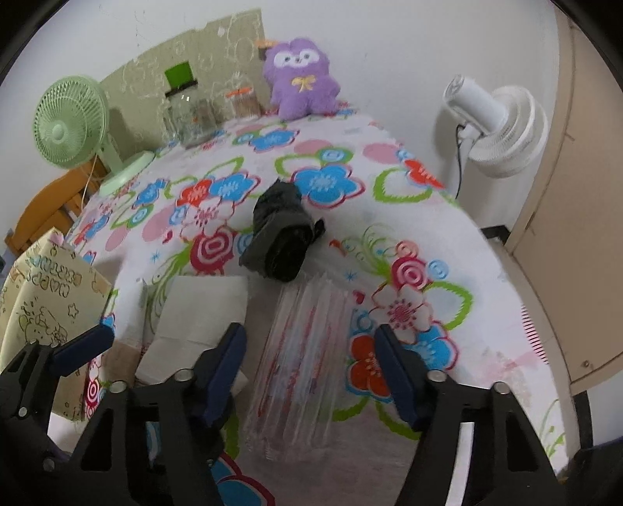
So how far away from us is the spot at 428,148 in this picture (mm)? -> Around 608 millimeters
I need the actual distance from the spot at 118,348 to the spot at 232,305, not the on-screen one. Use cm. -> Around 10.5 centimeters
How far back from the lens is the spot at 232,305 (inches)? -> Around 5.4 inches
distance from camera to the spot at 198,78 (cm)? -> Around 38.6 centimeters
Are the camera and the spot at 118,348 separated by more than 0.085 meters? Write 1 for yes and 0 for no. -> 1
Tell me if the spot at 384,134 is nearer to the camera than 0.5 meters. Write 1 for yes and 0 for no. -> 1
